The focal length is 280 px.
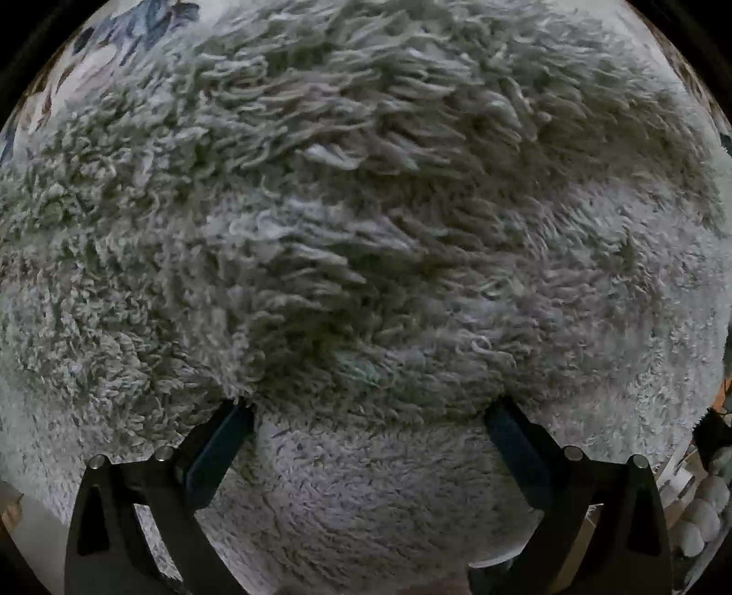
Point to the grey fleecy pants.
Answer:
[366, 238]

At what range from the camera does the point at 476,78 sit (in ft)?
0.218

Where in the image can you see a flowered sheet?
(137,27)
